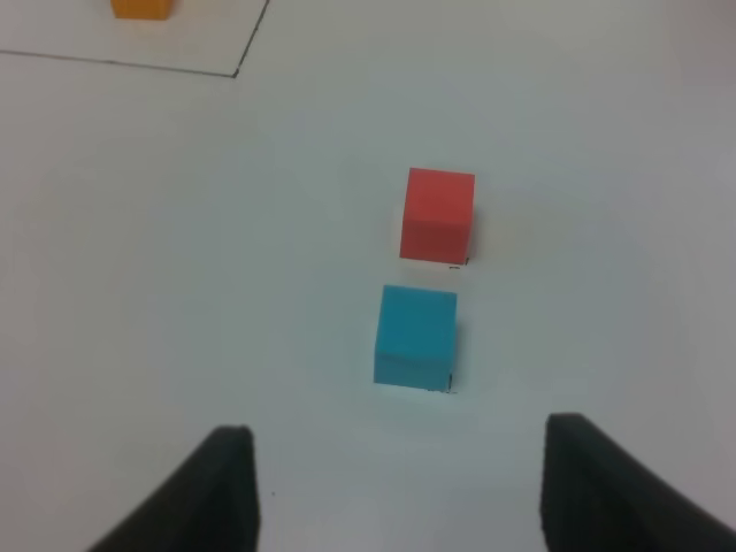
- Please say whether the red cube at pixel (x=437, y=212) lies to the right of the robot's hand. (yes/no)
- yes
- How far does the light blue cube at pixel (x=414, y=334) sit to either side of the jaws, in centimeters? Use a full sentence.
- The left-right offset of the light blue cube at pixel (x=414, y=334) with respect to the end effector is 2.8 centimetres to the right.
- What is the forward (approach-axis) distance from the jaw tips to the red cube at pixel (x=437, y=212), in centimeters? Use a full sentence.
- For the fingertips to be even with the red cube at pixel (x=437, y=212), the arm must advance 29.3 centimetres.
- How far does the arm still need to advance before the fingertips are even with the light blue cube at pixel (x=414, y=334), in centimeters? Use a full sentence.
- Along the tool axis, the light blue cube at pixel (x=414, y=334) sits beyond the tool tip by 22.9 centimetres.
